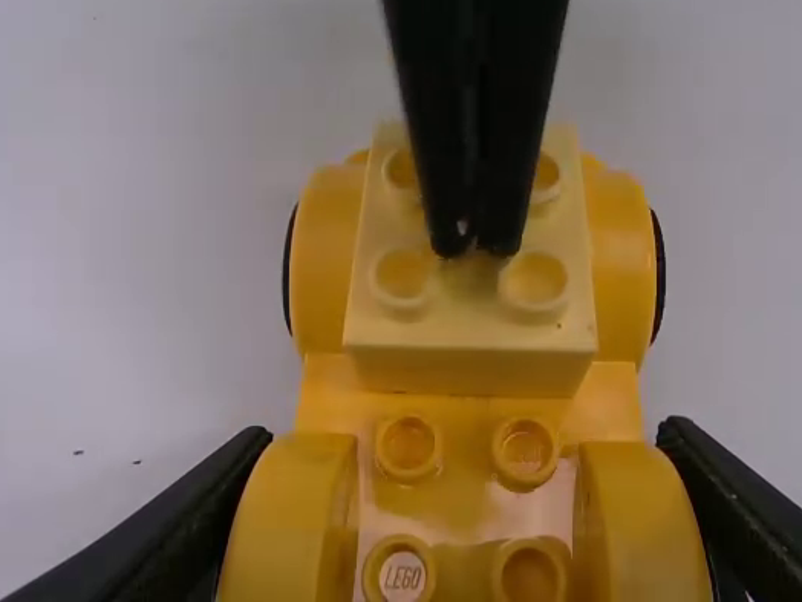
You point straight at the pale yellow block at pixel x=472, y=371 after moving one millimetre to the right and twenty-two millimetres up.
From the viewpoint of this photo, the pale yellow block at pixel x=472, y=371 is seventy-nine millimetres away.
